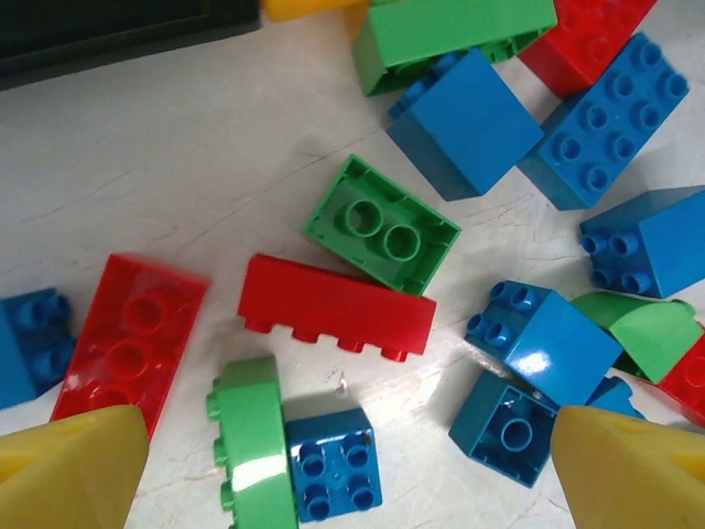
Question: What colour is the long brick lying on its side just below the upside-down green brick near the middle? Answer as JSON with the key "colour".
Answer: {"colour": "red"}

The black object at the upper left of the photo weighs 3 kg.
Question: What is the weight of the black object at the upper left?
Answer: 3 kg

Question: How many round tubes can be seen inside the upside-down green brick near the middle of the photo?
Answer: Two

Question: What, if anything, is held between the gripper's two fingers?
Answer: Nothing

Question: How far does the long red lego near (335, 309) lie from the point of view of this shot, in inches? Number only.
Answer: 5.5

